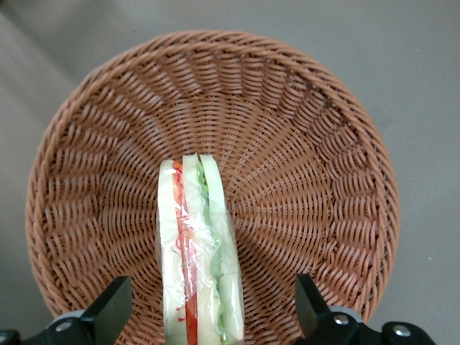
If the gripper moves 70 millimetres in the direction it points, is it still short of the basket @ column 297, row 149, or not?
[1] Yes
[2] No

[1]

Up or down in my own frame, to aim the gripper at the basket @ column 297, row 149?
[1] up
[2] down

[1]

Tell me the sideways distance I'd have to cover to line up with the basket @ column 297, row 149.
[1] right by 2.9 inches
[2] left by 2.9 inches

[1]

